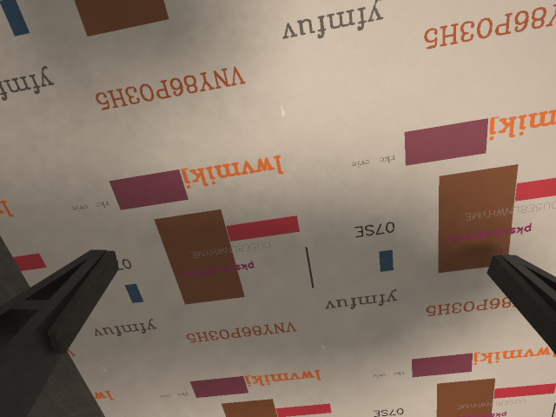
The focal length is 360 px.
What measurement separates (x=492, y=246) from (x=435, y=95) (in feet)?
0.150

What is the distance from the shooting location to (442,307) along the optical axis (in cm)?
10.8

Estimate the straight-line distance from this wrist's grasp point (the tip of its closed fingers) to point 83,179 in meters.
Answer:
0.061

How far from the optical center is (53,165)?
0.303ft

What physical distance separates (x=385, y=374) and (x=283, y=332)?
39 mm

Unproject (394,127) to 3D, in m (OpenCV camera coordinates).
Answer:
(0.028, -0.019, 0.085)

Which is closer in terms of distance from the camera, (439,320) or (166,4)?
(166,4)

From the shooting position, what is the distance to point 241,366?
0.121 meters

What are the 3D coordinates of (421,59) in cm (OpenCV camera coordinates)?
(3.2, -3.3, 7.9)

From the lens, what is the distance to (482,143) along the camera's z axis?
0.086 metres

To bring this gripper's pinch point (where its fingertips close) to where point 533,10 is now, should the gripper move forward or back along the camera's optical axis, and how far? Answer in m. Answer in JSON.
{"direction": "back", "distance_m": 0.018}

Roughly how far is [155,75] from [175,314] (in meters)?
0.071

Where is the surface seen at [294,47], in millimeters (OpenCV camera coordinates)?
(4, -35, 79)

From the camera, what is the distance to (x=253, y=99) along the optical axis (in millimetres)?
84

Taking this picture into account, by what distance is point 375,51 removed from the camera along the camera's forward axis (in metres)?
0.078

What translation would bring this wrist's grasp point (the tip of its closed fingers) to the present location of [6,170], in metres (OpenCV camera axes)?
(-0.077, -0.023, 0.001)

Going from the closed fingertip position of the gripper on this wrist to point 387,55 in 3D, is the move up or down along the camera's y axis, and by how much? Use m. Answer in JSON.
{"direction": "up", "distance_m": 0.047}

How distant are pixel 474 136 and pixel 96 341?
12.7 cm

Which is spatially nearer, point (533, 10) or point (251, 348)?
point (533, 10)

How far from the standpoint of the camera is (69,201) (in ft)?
0.317

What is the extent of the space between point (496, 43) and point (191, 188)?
0.254 ft

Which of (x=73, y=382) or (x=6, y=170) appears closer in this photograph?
(x=6, y=170)

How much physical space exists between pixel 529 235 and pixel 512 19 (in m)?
0.055

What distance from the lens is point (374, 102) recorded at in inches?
3.27

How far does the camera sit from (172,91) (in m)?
0.083
